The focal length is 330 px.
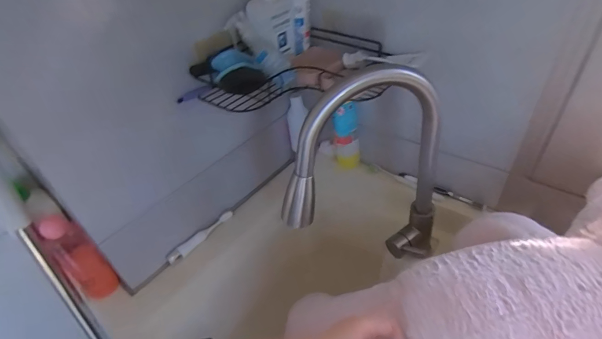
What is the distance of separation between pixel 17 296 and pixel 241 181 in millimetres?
478

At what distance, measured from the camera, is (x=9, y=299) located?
612mm

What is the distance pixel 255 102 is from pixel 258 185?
1.021 ft

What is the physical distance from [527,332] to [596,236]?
17.3 centimetres

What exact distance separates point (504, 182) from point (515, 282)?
0.321 metres

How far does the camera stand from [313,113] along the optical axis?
430mm

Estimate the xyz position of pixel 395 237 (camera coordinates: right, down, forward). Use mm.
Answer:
(182, 132, 643)

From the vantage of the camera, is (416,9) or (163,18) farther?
(163,18)

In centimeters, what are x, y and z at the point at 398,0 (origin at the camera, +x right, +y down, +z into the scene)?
(15.9, -27.5, 54.2)

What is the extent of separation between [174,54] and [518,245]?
0.755 meters

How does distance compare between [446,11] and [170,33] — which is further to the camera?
[170,33]

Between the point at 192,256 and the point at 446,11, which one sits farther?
the point at 192,256

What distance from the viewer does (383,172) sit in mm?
793

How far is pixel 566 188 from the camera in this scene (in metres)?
0.560

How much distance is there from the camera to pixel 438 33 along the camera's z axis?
52.9cm

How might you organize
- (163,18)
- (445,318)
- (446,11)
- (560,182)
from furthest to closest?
(163,18) → (560,182) → (446,11) → (445,318)

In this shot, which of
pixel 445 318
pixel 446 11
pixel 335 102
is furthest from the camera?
pixel 446 11

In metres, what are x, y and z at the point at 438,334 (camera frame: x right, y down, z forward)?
(0.142, 0.170, 0.344)

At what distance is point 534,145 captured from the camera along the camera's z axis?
1.864ft

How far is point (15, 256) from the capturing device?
60.1 cm

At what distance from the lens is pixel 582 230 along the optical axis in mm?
415

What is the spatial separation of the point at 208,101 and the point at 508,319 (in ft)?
1.735

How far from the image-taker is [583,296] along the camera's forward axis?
12.96 inches
